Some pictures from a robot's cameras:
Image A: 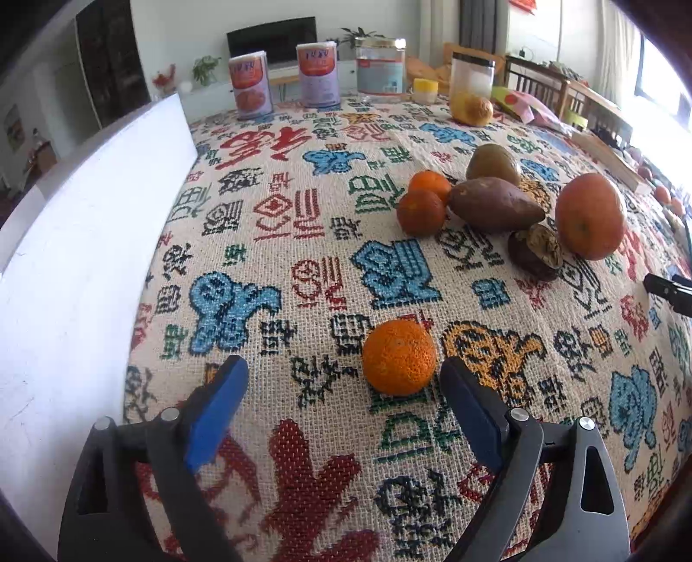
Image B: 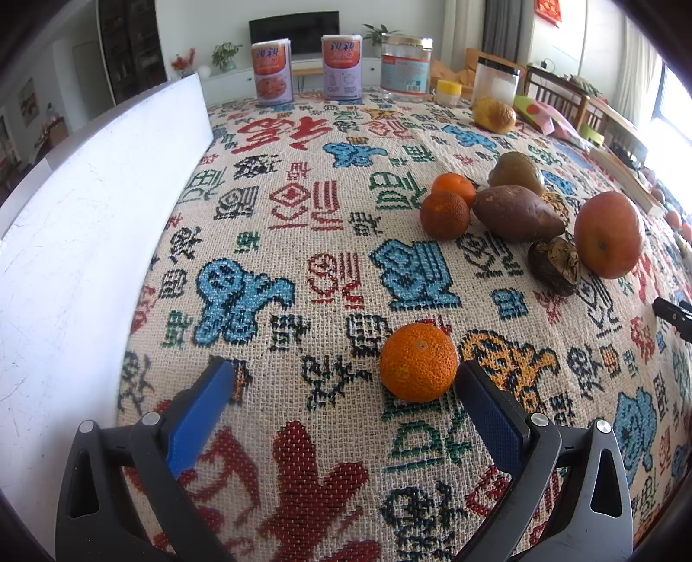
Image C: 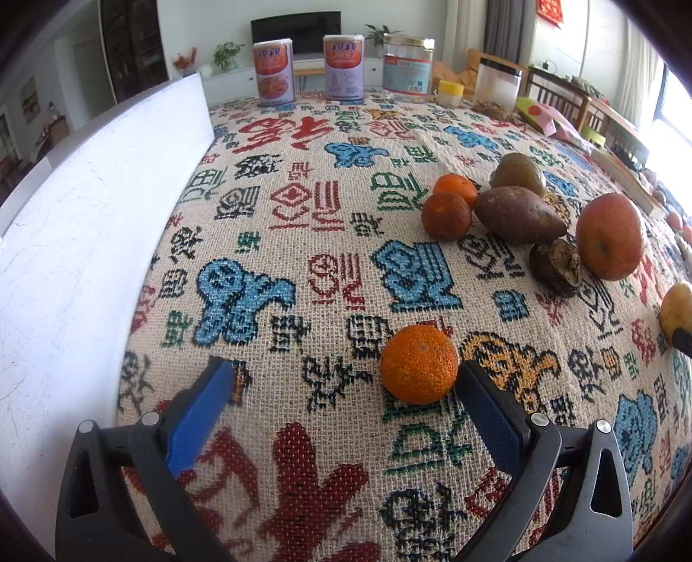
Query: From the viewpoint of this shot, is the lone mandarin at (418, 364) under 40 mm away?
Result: no
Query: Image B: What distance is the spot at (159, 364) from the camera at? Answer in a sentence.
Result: The spot at (159, 364) is at a depth of 112 mm.
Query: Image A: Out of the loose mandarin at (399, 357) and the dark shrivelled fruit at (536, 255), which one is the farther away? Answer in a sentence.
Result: Of the loose mandarin at (399, 357) and the dark shrivelled fruit at (536, 255), the more remote from the camera is the dark shrivelled fruit.
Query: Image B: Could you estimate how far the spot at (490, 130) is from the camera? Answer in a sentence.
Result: The spot at (490, 130) is at a depth of 304 mm.
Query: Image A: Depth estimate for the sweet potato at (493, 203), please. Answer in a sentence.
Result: From the lens, the sweet potato at (493, 203) is about 145 mm away.
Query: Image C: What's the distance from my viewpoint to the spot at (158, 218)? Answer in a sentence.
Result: The z-distance from the camera to the spot at (158, 218) is 165 mm.
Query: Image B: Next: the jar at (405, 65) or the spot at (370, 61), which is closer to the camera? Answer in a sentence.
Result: Checking the jar at (405, 65) against the spot at (370, 61), the one with less depth is the jar at (405, 65).
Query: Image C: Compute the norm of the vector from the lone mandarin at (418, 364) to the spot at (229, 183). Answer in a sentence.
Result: A straight line from the lone mandarin at (418, 364) to the spot at (229, 183) would be 209 mm long.
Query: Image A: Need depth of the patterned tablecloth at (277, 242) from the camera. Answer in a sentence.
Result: The range from the camera to the patterned tablecloth at (277, 242) is 173 mm.
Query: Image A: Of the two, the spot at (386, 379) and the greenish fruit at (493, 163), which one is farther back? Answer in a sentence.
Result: From the camera's viewpoint, the farther of the spot at (386, 379) and the greenish fruit at (493, 163) is the greenish fruit at (493, 163).
